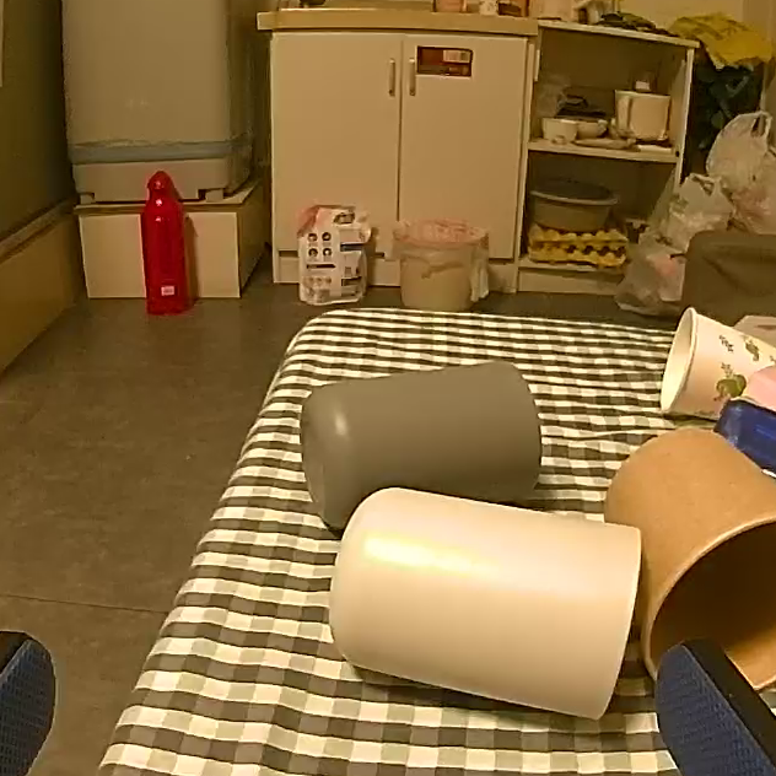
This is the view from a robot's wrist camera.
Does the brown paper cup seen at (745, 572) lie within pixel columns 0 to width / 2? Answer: no
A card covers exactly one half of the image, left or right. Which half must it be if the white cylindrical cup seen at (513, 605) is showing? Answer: left
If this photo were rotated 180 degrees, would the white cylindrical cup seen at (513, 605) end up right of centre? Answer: no
